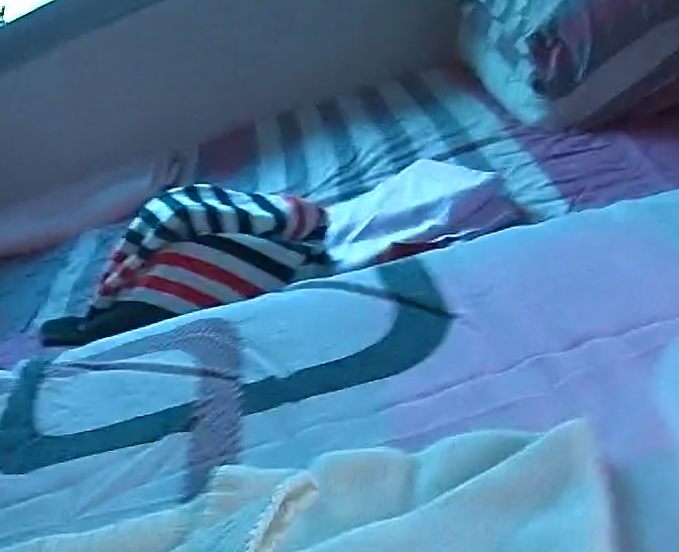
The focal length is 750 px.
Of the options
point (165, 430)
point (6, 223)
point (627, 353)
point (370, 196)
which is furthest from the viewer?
point (6, 223)

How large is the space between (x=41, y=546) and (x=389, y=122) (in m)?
1.345

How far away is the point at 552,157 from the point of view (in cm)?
116.0

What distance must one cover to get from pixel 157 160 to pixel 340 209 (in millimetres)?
811

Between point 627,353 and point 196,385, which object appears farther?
point 196,385

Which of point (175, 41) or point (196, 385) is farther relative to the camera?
point (175, 41)

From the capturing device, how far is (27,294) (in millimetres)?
1363

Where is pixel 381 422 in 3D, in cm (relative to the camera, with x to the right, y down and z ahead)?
(1.8, 5.9, 30.5)

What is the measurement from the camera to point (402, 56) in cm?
184.9

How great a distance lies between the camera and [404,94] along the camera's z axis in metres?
1.694

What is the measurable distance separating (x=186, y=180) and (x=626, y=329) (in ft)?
4.685

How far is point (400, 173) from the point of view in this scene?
128.6cm

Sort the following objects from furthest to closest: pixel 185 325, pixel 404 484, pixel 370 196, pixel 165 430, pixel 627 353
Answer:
pixel 370 196 > pixel 185 325 > pixel 165 430 > pixel 627 353 > pixel 404 484

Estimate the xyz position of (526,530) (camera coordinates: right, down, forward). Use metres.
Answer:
(0.062, 0.079, 0.228)

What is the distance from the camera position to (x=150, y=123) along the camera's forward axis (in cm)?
186.6

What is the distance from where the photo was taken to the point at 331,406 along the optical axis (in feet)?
1.064

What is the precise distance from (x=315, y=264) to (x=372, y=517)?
650 millimetres

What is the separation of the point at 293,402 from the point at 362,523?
0.091 m

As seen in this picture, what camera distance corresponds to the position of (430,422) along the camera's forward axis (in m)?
0.296

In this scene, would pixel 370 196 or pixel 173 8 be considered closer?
pixel 370 196

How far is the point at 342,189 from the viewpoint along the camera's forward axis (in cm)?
129.3

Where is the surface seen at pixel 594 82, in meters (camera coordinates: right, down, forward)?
(0.430, -0.335, 1.191)

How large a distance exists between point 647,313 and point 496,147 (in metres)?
0.972
